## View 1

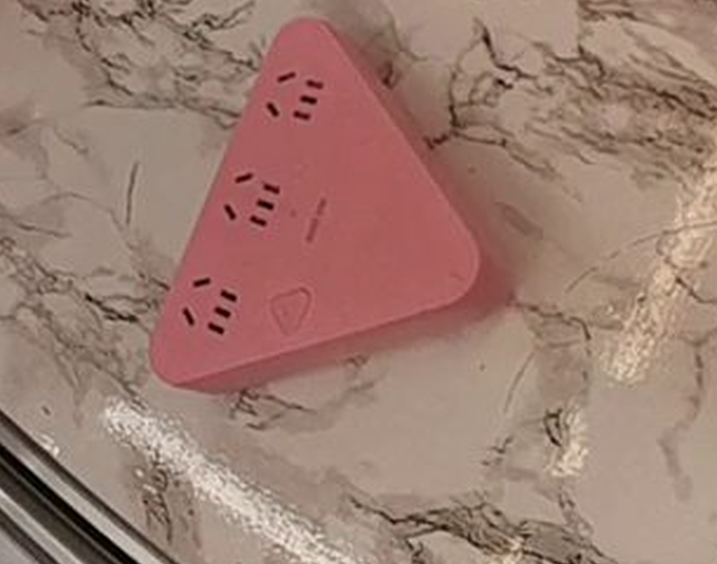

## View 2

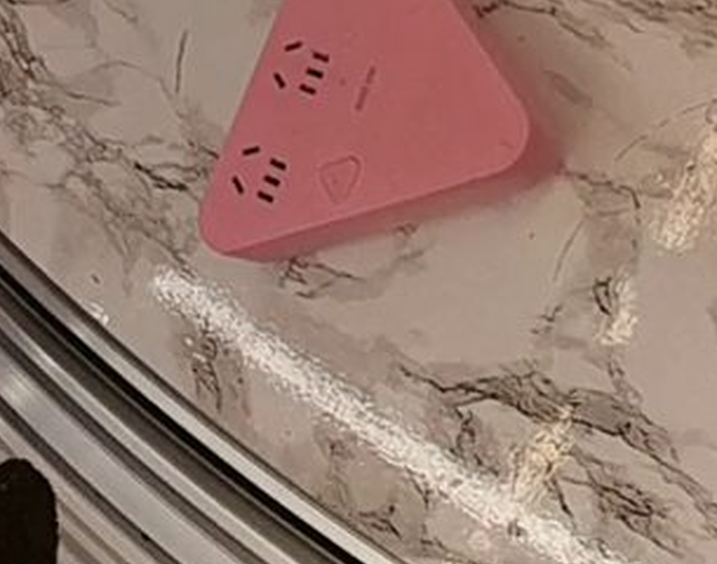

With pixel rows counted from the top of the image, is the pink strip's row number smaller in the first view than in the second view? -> no
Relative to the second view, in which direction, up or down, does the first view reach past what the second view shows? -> up
